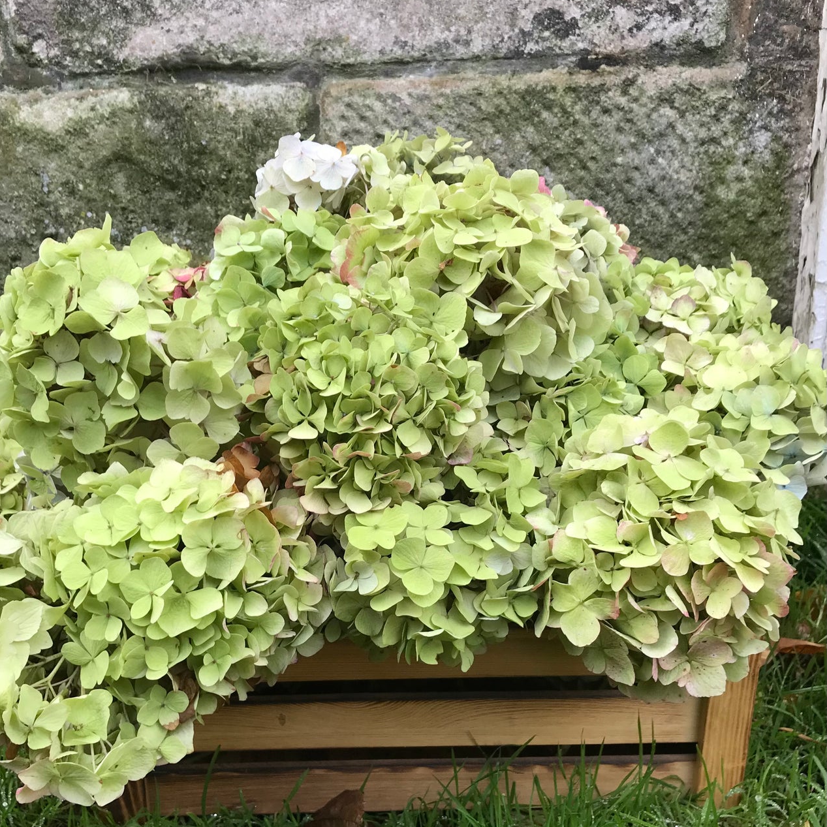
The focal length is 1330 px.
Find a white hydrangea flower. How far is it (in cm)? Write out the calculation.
Location: (304, 174)
Endpoints: (258, 181), (358, 165)
Size in the image = √((358 − 258)² + (181 − 165)²) = 101 px
Physical size ≈ 6.4 cm
Depth = focal length × physical size ÷ size in the image = 1330 × 6.4 ÷ 101 = 84.3 cm
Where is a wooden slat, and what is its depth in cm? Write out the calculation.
Location: (384, 785)
Endpoints: (147, 797), (694, 770)
Size in the image = √((694 − 147)² + (797 − 770)²) = 548 px
Physical size ≈ 34.6 cm
Depth = focal length × physical size ÷ size in the image = 1330 × 34.6 ÷ 548 = 84.0 cm
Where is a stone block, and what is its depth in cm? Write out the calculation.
Location: (622, 150)
Endpoints: (331, 82), (799, 192)
Size in the image = √((799 − 331)² + (192 − 82)²) = 481 px
Physical size ≈ 38.3 cm
Depth = focal length × physical size ÷ size in the image = 1330 × 38.3 ÷ 481 = 105.9 cm
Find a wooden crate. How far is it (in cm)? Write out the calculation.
Location: (445, 732)
Endpoints: (128, 788), (747, 717)
Size in the image = √((747 − 128)² + (788 − 717)²) = 623 px
Physical size ≈ 39.2 cm
Depth = focal length × physical size ÷ size in the image = 1330 × 39.2 ÷ 623 = 83.7 cm
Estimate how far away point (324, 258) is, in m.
0.825
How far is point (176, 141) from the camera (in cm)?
107.9
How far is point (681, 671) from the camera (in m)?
0.748
